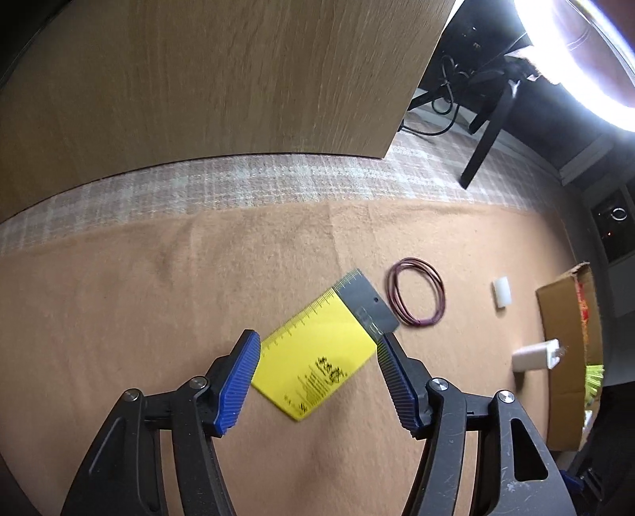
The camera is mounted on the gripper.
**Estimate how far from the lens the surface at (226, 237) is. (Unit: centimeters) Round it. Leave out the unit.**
15

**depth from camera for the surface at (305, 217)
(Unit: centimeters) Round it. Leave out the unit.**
17

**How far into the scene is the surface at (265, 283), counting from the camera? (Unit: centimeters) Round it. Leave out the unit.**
14

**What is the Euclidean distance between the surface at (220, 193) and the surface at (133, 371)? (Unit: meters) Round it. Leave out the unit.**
0.13

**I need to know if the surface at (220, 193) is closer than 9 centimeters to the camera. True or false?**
false

